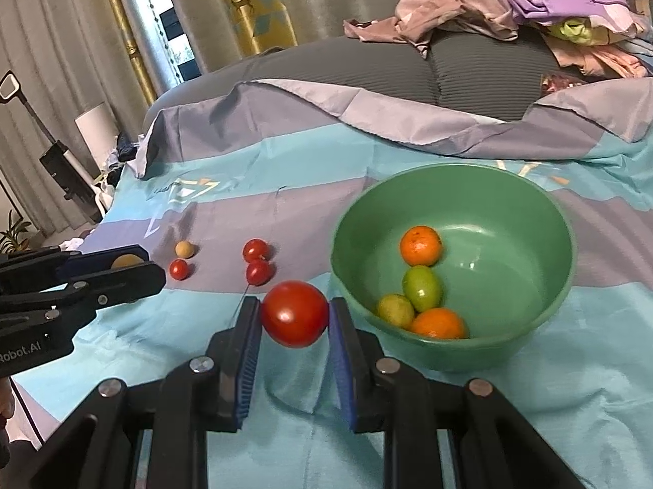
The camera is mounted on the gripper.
Operator: Does the green bowl at (506,266) have to move farther from or closer to the camera to get to the smaller tomato at (179,269)?
Robot: farther
Operator: From the camera's view, to reach the smaller tomato at (179,269), which way must the green bowl at (506,266) travel horizontally?
Robot: left
Operator: To bring the red tomato at (294,307) to the green bowl at (506,266), is the motion to the right or to the left in the image?
Robot: right
Operator: to bring the red tomato at (294,307) to the green bowl at (506,266), closer to camera or farther from camera?
Robot: farther
Operator: Would you say the red tomato at (294,307) is narrower than 40 millimetres?
Robot: yes
